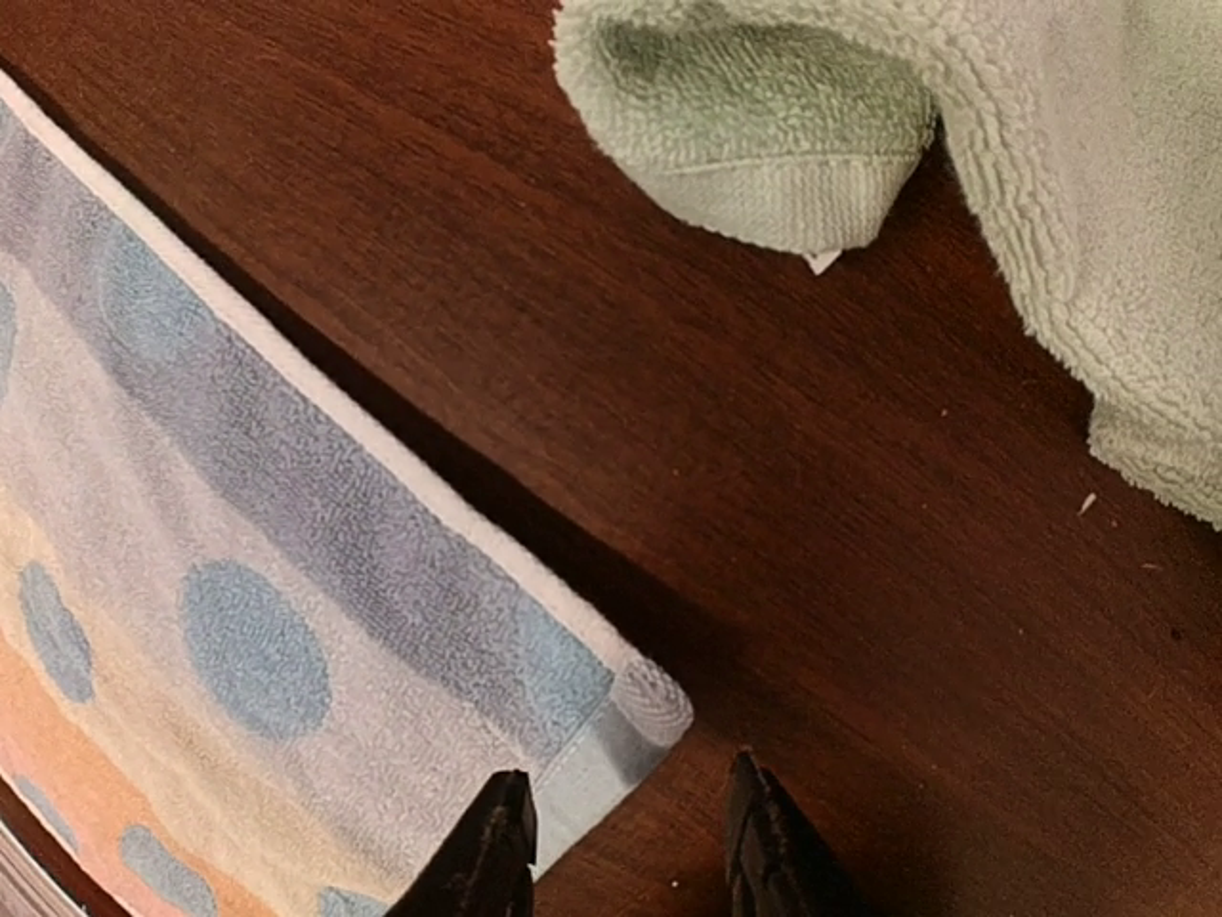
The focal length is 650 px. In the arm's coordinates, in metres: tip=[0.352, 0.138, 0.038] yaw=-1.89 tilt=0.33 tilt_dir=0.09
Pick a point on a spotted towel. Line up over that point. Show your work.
Spotted towel: at (277, 654)
Spot straight below the gripper: (643, 743)
Offset right in the picture ≈ -0.083 m
Offset up in the picture ≈ 0.007 m
Picture right, in the arm's axes = (cos(yaw), sin(yaw)) = (cos(-1.89), sin(-1.89)) = (-0.314, -0.949)
Picture up, in the arm's axes = (-sin(yaw), cos(yaw)) = (0.949, -0.314)
Move = offset right × picture right + offset up × picture up = -0.083 × (-0.314, -0.949) + 0.007 × (0.949, -0.314) = (0.033, 0.077) m
Target = tip + move = (0.352, 0.138) + (0.033, 0.077) = (0.385, 0.215) m
Distance to move = √(0.033² + 0.077²) = 0.084 m
Already lined up (within 0.02 m)? 0.084 ≥ 0.02, so no
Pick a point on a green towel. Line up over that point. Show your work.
Green towel: at (770, 119)
Spot straight below the gripper: (643, 743)
Offset right in the picture ≈ 0.020 m
Offset up in the picture ≈ 0.098 m
Picture right, in the arm's axes = (cos(yaw), sin(yaw)) = (cos(-1.89), sin(-1.89)) = (-0.314, -0.949)
Picture up, in the arm's axes = (-sin(yaw), cos(yaw)) = (0.949, -0.314)
Move = offset right × picture right + offset up × picture up = 0.020 × (-0.314, -0.949) + 0.098 × (0.949, -0.314) = (0.087, -0.050) m
Target = tip + move = (0.352, 0.138) + (0.087, -0.050) = (0.439, 0.088) m
Distance to move = √(0.087² + (-0.050)²) = 0.100 m
Already lined up (within 0.02 m)? 0.100 ≥ 0.02, so no
